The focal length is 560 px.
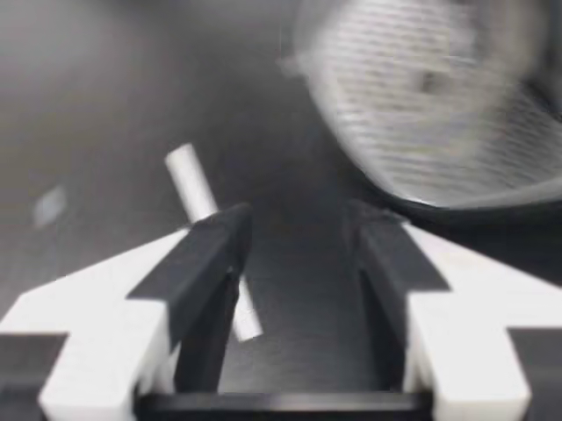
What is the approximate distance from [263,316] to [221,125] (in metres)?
0.14

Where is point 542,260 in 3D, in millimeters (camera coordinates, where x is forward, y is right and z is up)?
(276, 130, -21)

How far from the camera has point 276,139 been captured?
36.2 cm

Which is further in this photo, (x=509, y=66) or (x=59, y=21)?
(x=59, y=21)

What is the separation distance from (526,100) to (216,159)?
189mm

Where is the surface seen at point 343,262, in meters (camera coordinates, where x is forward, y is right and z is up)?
(0.315, 0.037, -0.025)

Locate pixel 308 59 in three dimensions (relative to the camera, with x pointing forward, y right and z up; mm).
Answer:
(380, 20, 109)

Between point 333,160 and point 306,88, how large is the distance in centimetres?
5.9

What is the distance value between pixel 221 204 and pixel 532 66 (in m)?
0.19

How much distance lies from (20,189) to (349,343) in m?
0.27

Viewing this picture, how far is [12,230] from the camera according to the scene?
15.74 inches

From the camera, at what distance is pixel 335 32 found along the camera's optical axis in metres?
0.34

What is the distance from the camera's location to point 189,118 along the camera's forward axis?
391 mm

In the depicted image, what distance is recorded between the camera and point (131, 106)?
413mm

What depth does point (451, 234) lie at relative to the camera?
297 millimetres

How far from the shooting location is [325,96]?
1.075 ft

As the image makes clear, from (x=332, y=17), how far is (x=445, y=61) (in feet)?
0.26

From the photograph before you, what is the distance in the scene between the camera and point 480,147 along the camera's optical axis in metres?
0.28

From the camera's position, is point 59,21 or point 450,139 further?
point 59,21

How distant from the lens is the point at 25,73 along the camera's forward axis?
0.47m
